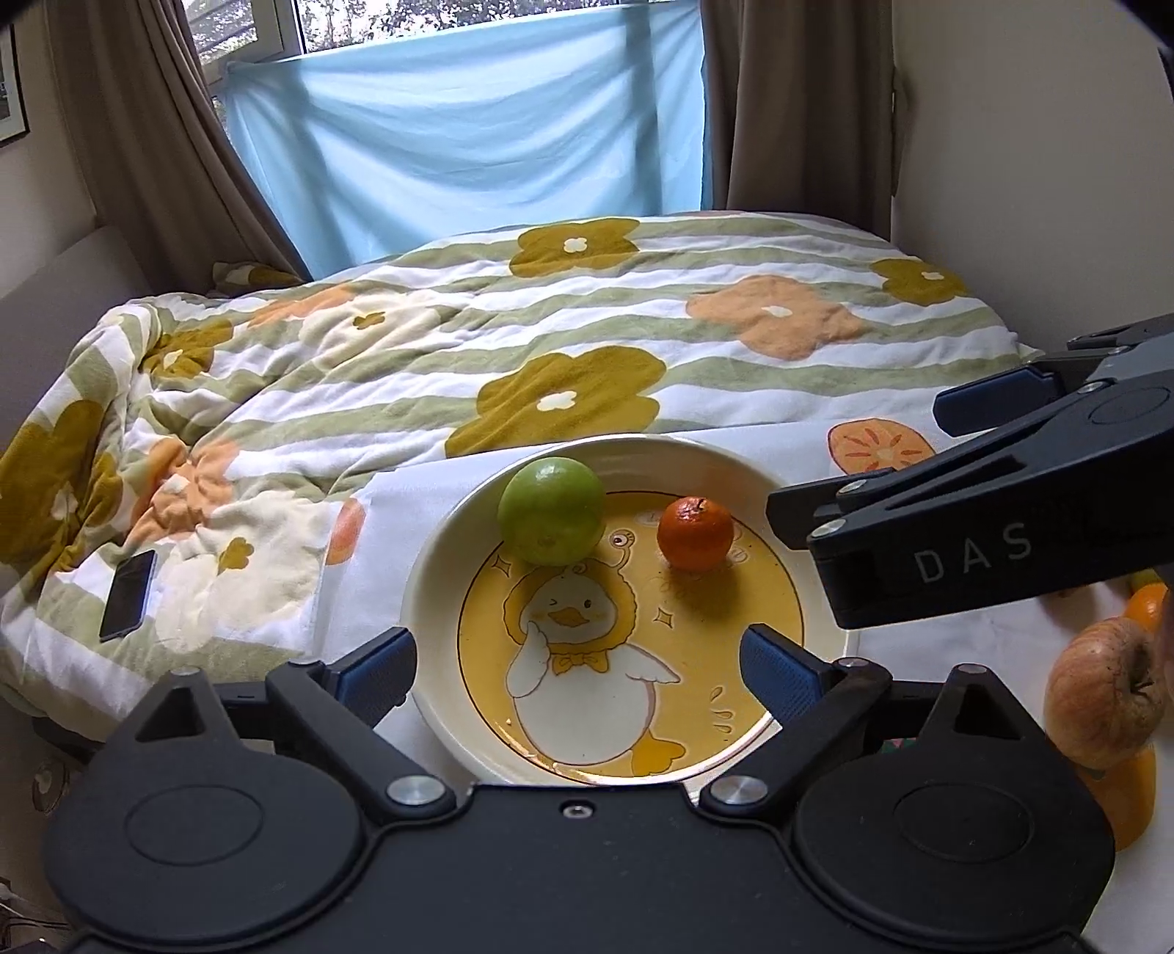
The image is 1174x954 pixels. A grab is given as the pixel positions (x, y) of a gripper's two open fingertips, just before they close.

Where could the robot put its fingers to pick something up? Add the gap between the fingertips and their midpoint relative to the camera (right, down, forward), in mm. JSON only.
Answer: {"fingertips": [[641, 543], [740, 539]], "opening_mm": 50, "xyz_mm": [56, 16, 267]}

